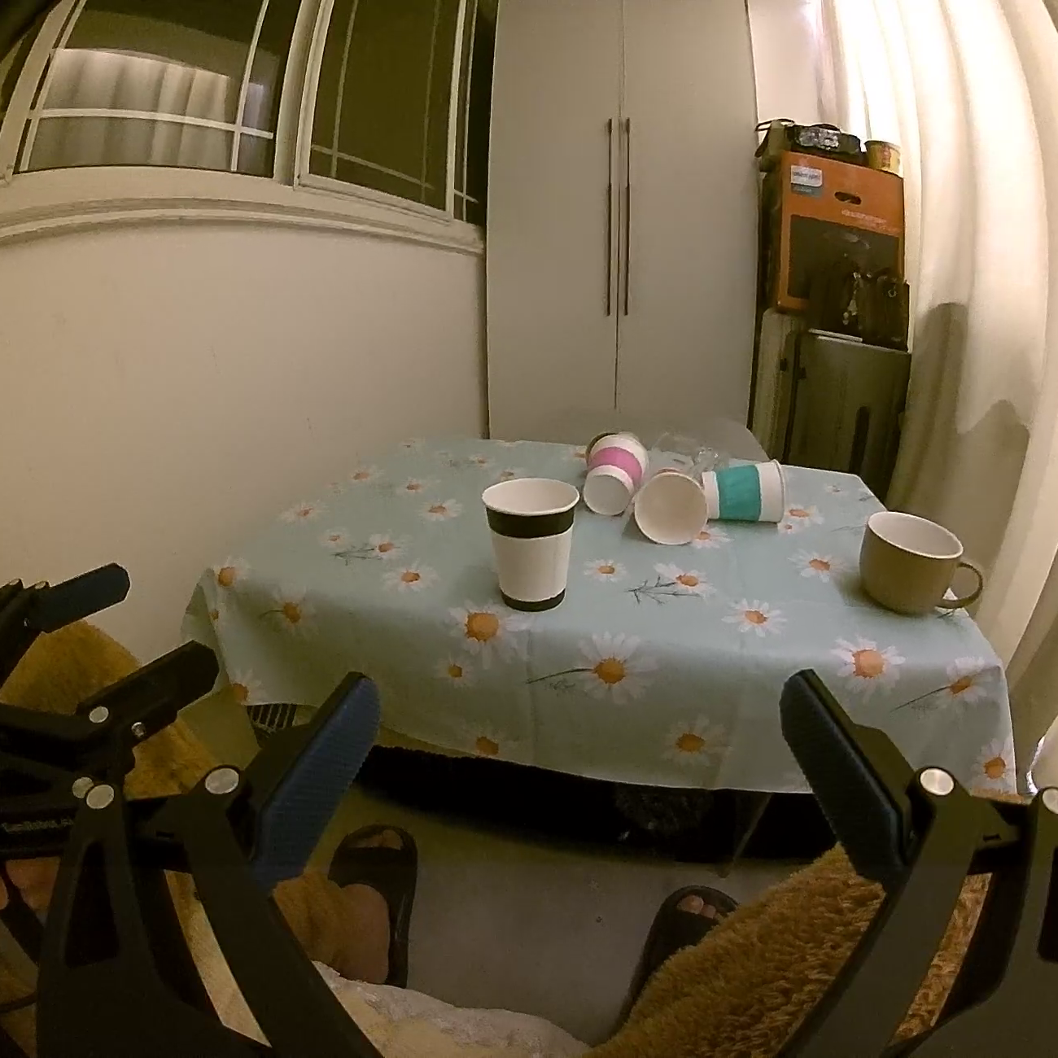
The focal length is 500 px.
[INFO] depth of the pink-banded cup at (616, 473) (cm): 55.0
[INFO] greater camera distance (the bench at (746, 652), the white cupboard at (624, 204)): white cupboard
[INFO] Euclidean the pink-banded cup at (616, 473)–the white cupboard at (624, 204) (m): 1.480
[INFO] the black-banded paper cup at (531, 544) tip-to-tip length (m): 0.109
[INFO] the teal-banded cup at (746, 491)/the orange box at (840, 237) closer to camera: teal-banded cup
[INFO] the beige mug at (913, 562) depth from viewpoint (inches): 13.9
